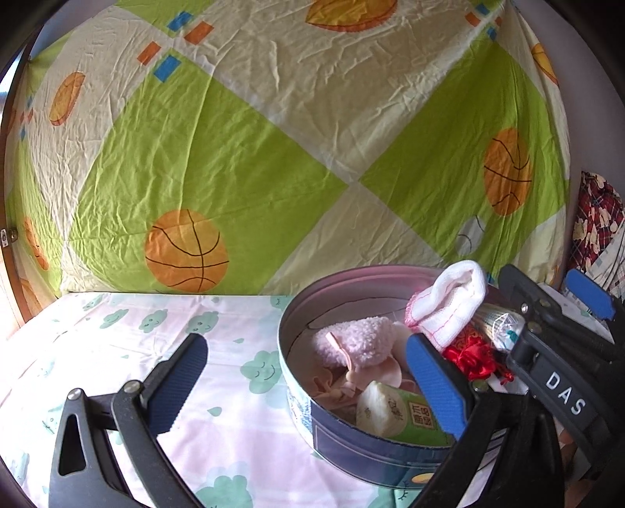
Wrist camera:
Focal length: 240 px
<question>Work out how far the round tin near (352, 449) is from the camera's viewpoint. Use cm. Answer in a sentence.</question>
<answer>From where the picture was taken, the round tin near (352, 449) is about 10.6 centimeters away.</answer>
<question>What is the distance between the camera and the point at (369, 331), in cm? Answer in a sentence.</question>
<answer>Relative to the camera, the point at (369, 331) sits at a depth of 18.1 centimeters.</answer>
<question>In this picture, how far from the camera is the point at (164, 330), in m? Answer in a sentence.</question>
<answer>The point at (164, 330) has a depth from the camera of 0.294 meters.</answer>
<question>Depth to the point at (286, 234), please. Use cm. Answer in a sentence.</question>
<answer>The distance from the camera to the point at (286, 234) is 33.1 centimeters.</answer>
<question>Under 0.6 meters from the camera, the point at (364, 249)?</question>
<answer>Yep</answer>
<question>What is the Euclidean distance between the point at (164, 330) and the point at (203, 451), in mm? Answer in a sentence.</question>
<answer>A string stretched from the point at (164, 330) to the point at (203, 451) would measure 209 millimeters.</answer>
